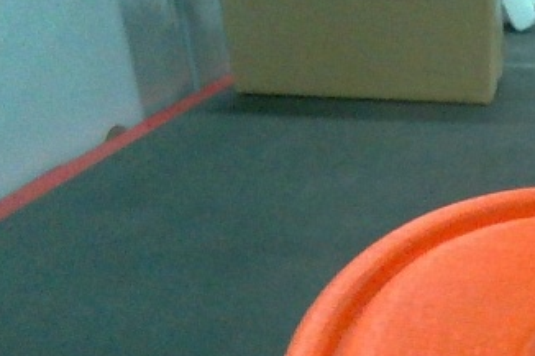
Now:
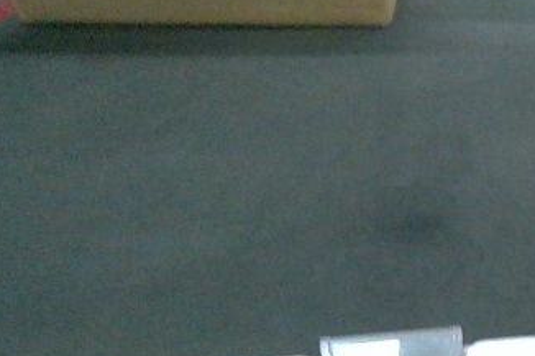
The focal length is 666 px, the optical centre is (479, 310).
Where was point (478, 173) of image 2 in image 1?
out of view
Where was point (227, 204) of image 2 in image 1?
[383, 206]
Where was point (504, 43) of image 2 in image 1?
out of view
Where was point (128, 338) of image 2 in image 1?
[336, 265]
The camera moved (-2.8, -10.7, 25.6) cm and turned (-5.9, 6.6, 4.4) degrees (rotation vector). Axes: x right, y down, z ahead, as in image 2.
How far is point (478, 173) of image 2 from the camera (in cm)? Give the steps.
In image 1: out of view, so can't triangulate
Depth by eye ≈ 50.8 cm
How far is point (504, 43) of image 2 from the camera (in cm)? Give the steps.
In image 1: out of view, so can't triangulate
Depth by eye ≈ 80.3 cm
